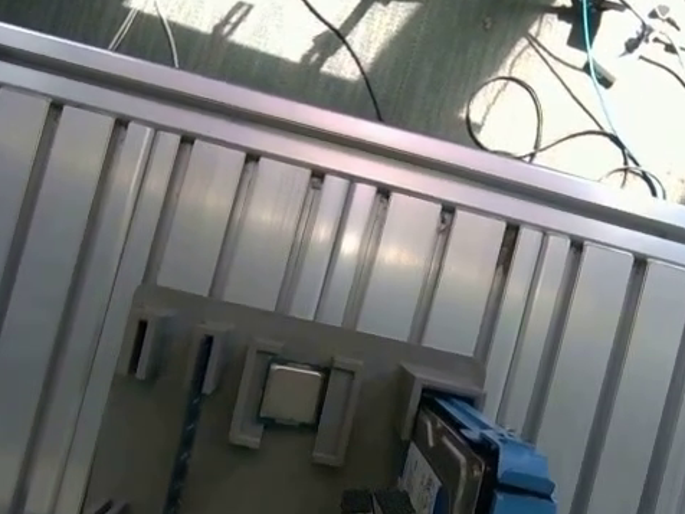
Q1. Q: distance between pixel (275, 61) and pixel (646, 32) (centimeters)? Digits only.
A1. 77.9

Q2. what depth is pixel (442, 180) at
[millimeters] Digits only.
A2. 344

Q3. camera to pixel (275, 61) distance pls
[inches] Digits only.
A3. 48.1

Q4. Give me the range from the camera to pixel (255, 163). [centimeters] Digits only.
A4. 34.8

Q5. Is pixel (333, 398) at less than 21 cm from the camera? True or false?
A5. False.

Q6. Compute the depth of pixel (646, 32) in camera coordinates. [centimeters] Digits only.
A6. 122.1

